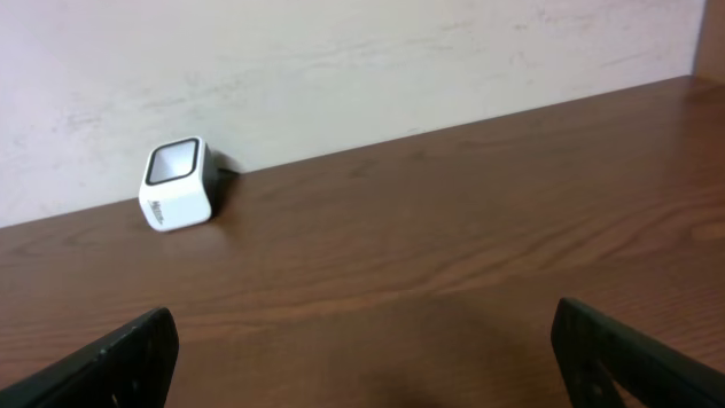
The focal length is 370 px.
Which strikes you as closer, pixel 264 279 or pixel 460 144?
pixel 264 279

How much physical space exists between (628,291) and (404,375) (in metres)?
0.18

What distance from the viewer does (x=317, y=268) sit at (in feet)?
1.23

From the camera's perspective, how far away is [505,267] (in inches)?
12.90

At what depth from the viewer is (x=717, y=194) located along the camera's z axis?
1.141 ft

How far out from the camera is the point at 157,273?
42.4cm

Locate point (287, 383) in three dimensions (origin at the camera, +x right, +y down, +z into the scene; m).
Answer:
(-0.056, 0.133, 0.275)

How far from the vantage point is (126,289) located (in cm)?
41.2

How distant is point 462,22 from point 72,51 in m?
0.54

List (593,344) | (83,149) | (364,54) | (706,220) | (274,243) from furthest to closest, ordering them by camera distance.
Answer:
(83,149) > (364,54) > (274,243) > (706,220) > (593,344)

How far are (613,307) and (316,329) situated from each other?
8.97 inches

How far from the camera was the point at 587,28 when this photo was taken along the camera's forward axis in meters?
0.53

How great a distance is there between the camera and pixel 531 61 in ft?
1.79

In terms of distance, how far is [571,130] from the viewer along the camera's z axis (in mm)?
505

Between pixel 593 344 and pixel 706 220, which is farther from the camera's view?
pixel 706 220

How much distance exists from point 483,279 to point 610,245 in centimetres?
11.5

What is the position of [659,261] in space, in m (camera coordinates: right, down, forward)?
(0.237, 0.046, 0.297)

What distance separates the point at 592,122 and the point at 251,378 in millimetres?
527

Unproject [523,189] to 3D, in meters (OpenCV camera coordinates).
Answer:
(0.179, -0.016, 0.415)

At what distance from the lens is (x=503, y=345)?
0.873 feet

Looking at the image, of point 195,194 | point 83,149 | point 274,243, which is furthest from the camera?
point 83,149

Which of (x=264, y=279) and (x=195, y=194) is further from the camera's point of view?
(x=195, y=194)

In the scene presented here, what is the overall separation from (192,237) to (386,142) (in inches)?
12.36
